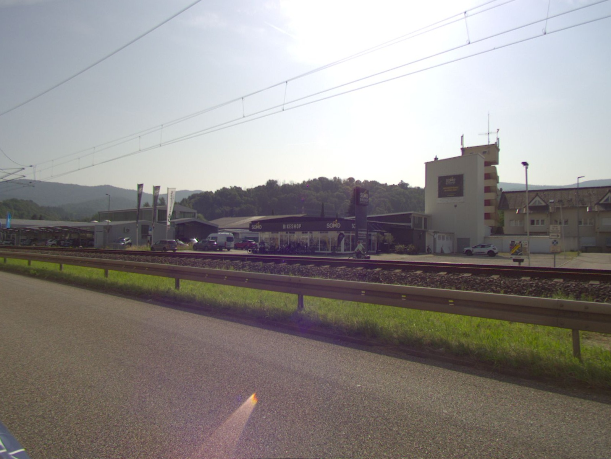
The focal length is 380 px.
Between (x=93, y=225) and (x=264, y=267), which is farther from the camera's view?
(x=93, y=225)

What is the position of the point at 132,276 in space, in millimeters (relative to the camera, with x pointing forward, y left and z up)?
(12694, 5874, -1544)

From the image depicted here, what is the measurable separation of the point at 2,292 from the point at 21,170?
3577cm

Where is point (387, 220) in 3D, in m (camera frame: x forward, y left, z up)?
(59.04, -12.59, 1.29)

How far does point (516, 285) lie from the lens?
8.29m

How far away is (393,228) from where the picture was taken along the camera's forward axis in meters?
51.0

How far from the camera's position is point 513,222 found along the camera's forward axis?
2984 inches

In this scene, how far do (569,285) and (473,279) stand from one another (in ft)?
5.83

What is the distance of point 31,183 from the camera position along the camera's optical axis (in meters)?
36.5

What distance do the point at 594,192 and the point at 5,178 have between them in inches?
3519

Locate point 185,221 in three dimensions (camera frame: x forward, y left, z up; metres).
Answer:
(76.71, 24.42, 1.52)

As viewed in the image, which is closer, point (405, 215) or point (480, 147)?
point (405, 215)

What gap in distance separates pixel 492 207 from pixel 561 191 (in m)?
11.9

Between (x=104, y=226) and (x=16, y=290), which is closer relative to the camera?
(x=16, y=290)

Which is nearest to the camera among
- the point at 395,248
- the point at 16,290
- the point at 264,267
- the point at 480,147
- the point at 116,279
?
the point at 16,290

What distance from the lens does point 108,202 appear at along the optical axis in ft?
180

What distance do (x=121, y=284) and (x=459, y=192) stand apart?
188 feet

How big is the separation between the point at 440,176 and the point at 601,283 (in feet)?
185

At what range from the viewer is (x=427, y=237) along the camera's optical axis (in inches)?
2094

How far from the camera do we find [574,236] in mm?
63259

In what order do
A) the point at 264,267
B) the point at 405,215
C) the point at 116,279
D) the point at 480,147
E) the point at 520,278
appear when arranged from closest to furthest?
the point at 520,278 → the point at 116,279 → the point at 264,267 → the point at 405,215 → the point at 480,147

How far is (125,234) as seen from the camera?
6577 centimetres

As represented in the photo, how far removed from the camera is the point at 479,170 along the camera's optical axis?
58.9 metres
